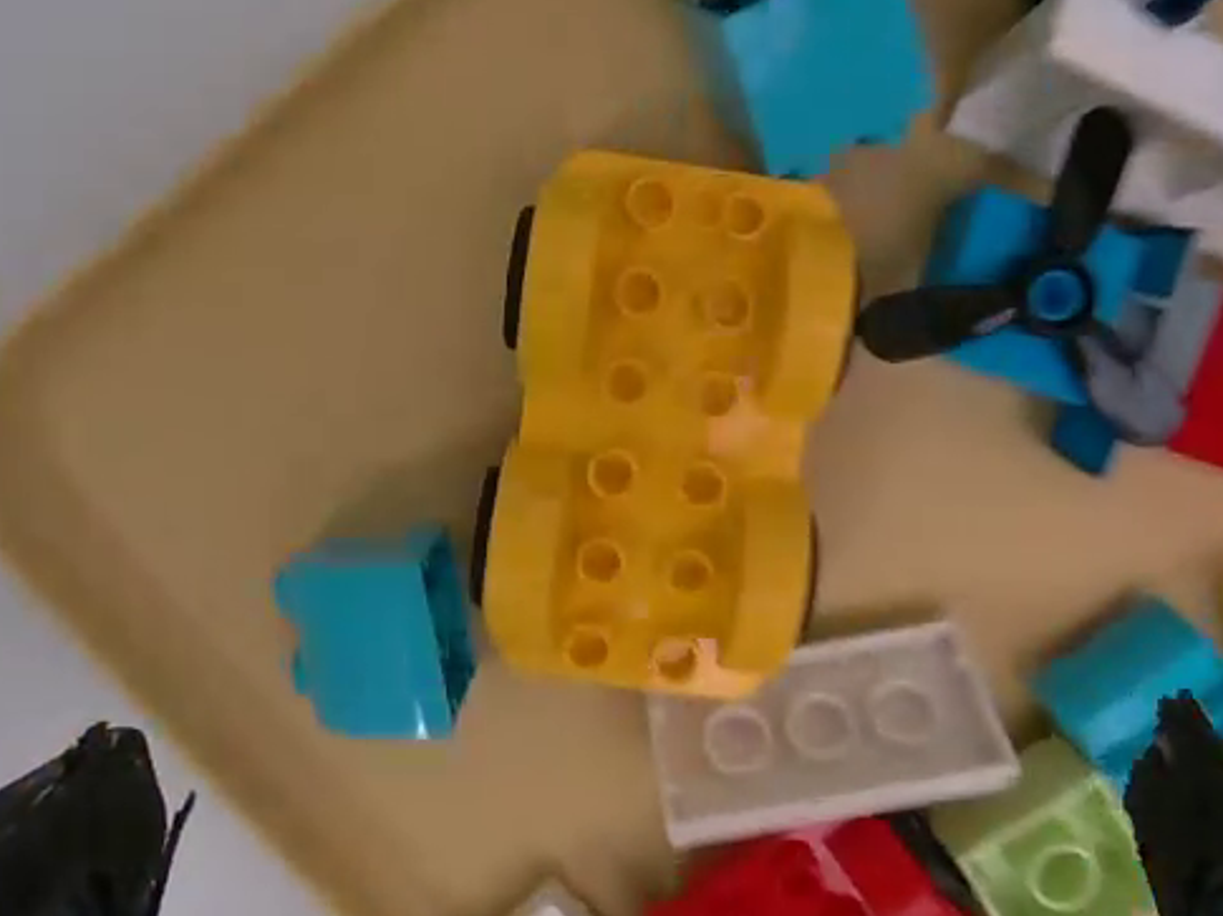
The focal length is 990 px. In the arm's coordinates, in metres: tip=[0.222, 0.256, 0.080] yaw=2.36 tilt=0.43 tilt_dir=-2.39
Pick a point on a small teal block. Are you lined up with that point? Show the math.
Small teal block: pixel (379, 637)
Going straight down, the gripper lands at: (627, 615)
Gap right in the image ≈ -0.044 m
Gap up in the image ≈ -0.005 m
Image right, in the arm's axes = (cos(yaw), sin(yaw)) = (cos(2.36), sin(2.36)) = (-0.710, 0.704)
Image up, in the arm's axes = (-sin(yaw), cos(yaw)) = (-0.704, -0.710)
Move = gap right · image right + gap up · image up = -0.044 · (-0.710, 0.704) + (-0.005) · (-0.704, -0.710) = (0.035, -0.027) m
Target = tip + move = (0.222, 0.256) + (0.035, -0.027) = (0.257, 0.229) m
Distance to move = √(0.035² + (-0.027)²) = 0.044 m
Lined up (within 0.02 m)? 0.044 ≥ 0.02, so no
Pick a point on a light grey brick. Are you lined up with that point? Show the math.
Light grey brick: pixel (835, 735)
Going straight down, the gripper lands at: (627, 615)
Gap right in the image ≈ 0.041 m
Gap up in the image ≈ -0.028 m
Image right, in the arm's axes = (cos(yaw), sin(yaw)) = (cos(2.36), sin(2.36)) = (-0.710, 0.704)
Image up, in the arm's axes = (-sin(yaw), cos(yaw)) = (-0.704, -0.710)
Move = gap right · image right + gap up · image up = 0.041 · (-0.710, 0.704) + (-0.028) · (-0.704, -0.710) = (-0.009, 0.049) m
Target = tip + move = (0.222, 0.256) + (-0.009, 0.049) = (0.213, 0.305) m
Distance to move = √((-0.009)² + 0.049²) = 0.050 m
Lined up (within 0.02 m)? 0.050 ≥ 0.02, so no
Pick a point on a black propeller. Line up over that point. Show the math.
Black propeller: pixel (1055, 291)
Going straight down, the gripper lands at: (627, 615)
Gap right in the image ≈ 0.077 m
Gap up in the image ≈ 0.056 m
Image right, in the arm's axes = (cos(yaw), sin(yaw)) = (cos(2.36), sin(2.36)) = (-0.710, 0.704)
Image up, in the arm's axes = (-sin(yaw), cos(yaw)) = (-0.704, -0.710)
Move = gap right · image right + gap up · image up = 0.077 · (-0.710, 0.704) + 0.056 · (-0.704, -0.710) = (-0.094, 0.014) m
Target = tip + move = (0.222, 0.256) + (-0.094, 0.014) = (0.128, 0.270) m
Distance to move = √((-0.094)² + 0.014²) = 0.095 m
Already lined up (within 0.02 m)? 0.095 ≥ 0.02, so no
